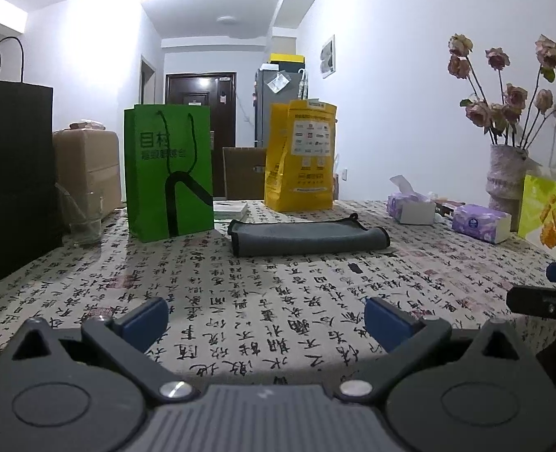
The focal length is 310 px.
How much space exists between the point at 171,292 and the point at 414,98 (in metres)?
1.433

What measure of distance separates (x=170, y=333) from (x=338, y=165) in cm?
233.5

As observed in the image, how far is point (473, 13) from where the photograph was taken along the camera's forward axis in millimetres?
786

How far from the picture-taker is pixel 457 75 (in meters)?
0.691

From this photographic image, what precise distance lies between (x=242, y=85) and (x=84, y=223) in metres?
4.806

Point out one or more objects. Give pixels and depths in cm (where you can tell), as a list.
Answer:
- lime bag [548, 213]
- glass [83, 217]
- grey towel [308, 238]: 54.2 cm
- yellow bag [302, 164]: 82.5 cm
- green bag [169, 172]: 58.3 cm

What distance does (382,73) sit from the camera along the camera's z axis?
62.48 inches

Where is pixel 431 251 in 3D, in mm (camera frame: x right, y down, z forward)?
(308, 51, 564)

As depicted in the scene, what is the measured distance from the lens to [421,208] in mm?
744

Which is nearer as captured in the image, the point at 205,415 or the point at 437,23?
the point at 205,415

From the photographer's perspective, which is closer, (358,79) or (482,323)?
(482,323)

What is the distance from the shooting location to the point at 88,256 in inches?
19.00

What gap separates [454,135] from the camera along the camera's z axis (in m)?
1.067

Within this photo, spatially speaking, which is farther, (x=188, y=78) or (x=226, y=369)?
(x=188, y=78)

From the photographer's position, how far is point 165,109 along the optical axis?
552 millimetres

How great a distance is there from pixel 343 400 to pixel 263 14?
176.26 inches

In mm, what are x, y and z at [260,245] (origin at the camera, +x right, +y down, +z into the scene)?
(-29, 33, 518)

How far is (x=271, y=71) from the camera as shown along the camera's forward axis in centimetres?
322.9
